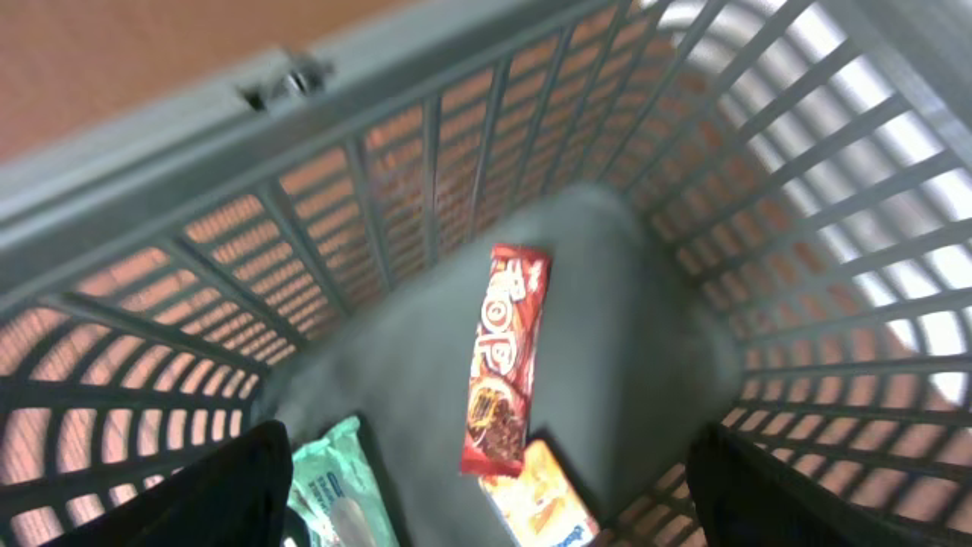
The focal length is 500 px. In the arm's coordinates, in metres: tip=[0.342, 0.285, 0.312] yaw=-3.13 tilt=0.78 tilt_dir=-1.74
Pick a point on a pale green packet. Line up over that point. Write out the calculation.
Pale green packet: pixel (336, 496)
Where the gripper would land: (416, 434)
Error right in the image ≈ -0.050 m
Error up in the image ≈ -0.037 m
Image right, in the arm's axes = (cos(yaw), sin(yaw)) = (cos(-3.13), sin(-3.13)) = (-1.000, -0.012)
Image up, in the arm's axes = (-sin(yaw), cos(yaw)) = (0.012, -1.000)
Move = error right * image right + error up * image up = -0.050 * (-1.000, -0.012) + (-0.037) * (0.012, -1.000) = (0.050, 0.038) m
Target = tip + move = (0.342, 0.285) + (0.050, 0.038) = (0.392, 0.323) m
Length of the move = sqrt(0.050^2 + 0.038^2) = 0.063 m
Lined up already (within 0.02 m)? 0.063 >= 0.02, so no
